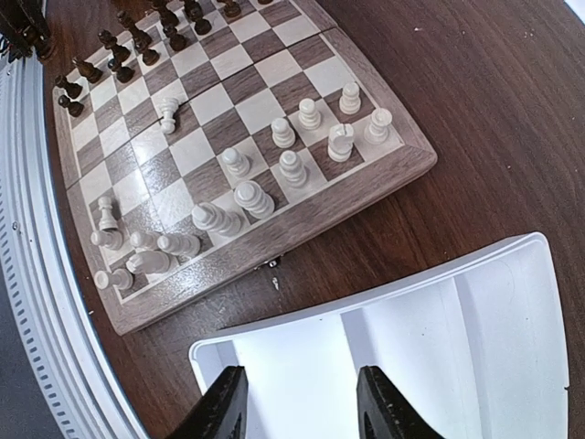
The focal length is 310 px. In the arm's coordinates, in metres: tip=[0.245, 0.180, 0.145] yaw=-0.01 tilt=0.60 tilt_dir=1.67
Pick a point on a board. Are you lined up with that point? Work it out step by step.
Board: pixel (242, 75)
Where the gripper would land if lowered straight down: (315, 323)
Offset right in the picture ≈ -0.052 m
Offset up in the picture ≈ 0.193 m
Picture right, in the arm's axes = (cos(yaw), sin(yaw)) = (cos(-0.01), sin(-0.01)) = (1.000, -0.010)
Picture up, in the arm's axes = (-sin(yaw), cos(yaw)) = (0.010, 1.000)
Move = offset right · picture right + offset up · picture up = -0.052 · (1.000, -0.010) + 0.193 · (0.010, 1.000) = (-0.050, 0.194) m
New position = tip + move = (0.245, 0.180) + (-0.050, 0.194) = (0.195, 0.374) m
Length of the move = √((-0.050)² + 0.194²) = 0.200 m
Lined up (within 0.02 m)? 0.200 ≥ 0.02, so no
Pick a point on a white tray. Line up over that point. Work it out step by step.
White tray: pixel (466, 333)
Where the gripper would land if lowered straight down: (315, 323)
Offset right in the picture ≈ 0.120 m
Offset up in the picture ≈ -0.017 m
Picture right, in the arm's axes = (cos(yaw), sin(yaw)) = (cos(-0.01), sin(-0.01)) = (1.000, -0.010)
Picture up, in the arm's axes = (-sin(yaw), cos(yaw)) = (0.010, 1.000)
Move = offset right · picture right + offset up · picture up = 0.120 · (1.000, -0.010) + (-0.017) · (0.010, 1.000) = (0.120, -0.018) m
New position = tip + move = (0.245, 0.180) + (0.120, -0.018) = (0.365, 0.162) m
Length of the move = √(0.120² + (-0.018)²) = 0.121 m
Lined up before the move (within 0.02 m)? 0.121 ≥ 0.02, so no
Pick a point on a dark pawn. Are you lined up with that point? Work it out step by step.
Dark pawn: pixel (71, 89)
Where the gripper would land if lowered straight down: (315, 323)
Offset right in the picture ≈ -0.238 m
Offset up in the picture ≈ 0.214 m
Picture right, in the arm's axes = (cos(yaw), sin(yaw)) = (cos(-0.01), sin(-0.01)) = (1.000, -0.010)
Picture up, in the arm's axes = (-sin(yaw), cos(yaw)) = (0.010, 1.000)
Move = offset right · picture right + offset up · picture up = -0.238 · (1.000, -0.010) + 0.214 · (0.010, 1.000) = (-0.236, 0.216) m
New position = tip + move = (0.245, 0.180) + (-0.236, 0.216) = (0.009, 0.396) m
Length of the move = √((-0.236)² + 0.216²) = 0.320 m
Lined up (within 0.02 m)? 0.320 ≥ 0.02, so no
